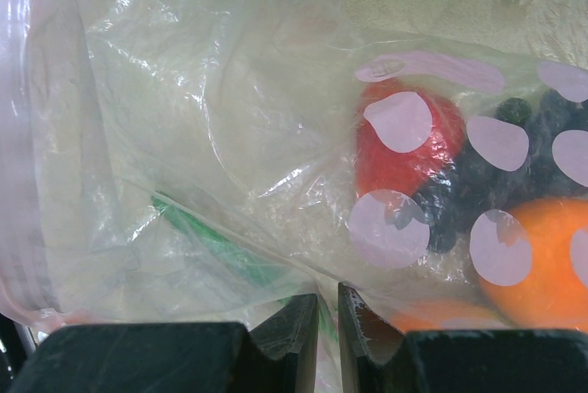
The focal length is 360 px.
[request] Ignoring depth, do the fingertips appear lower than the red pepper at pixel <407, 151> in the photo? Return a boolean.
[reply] True.
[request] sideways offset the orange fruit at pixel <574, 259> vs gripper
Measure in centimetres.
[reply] Right 8.6 cm.
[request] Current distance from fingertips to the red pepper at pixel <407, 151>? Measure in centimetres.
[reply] 6.2 cm.
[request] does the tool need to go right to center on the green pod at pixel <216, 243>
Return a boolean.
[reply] False
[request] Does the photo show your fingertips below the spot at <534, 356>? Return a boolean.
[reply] False.
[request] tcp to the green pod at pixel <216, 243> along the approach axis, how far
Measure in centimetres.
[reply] 5.3 cm.
